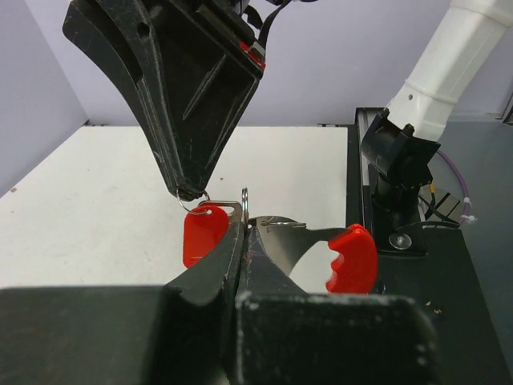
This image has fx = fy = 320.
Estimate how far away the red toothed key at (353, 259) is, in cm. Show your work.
True span ≈ 2.1 cm
Opposite edges: (337, 259), (377, 259)
Span in the image = 377 − 337 = 40 px
Distance from the camera = focal length × true span ÷ span in the image = 320 × 2.1 ÷ 40 = 16.8 cm
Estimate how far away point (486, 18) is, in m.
0.313
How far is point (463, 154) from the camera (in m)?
0.574
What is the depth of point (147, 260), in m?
0.485
